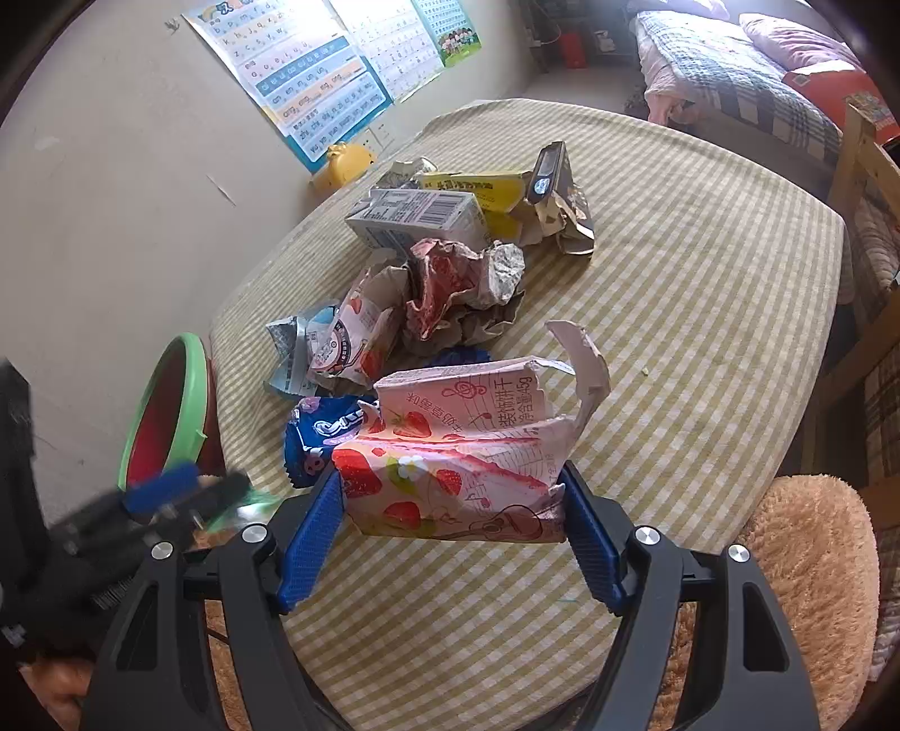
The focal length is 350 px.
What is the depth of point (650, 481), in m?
0.136
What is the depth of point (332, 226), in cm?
35.7
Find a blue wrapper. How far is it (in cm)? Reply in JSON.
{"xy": [323, 422], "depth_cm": 14.0}
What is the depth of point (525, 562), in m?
0.143
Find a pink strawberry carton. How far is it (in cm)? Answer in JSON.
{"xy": [460, 452], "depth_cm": 10.5}
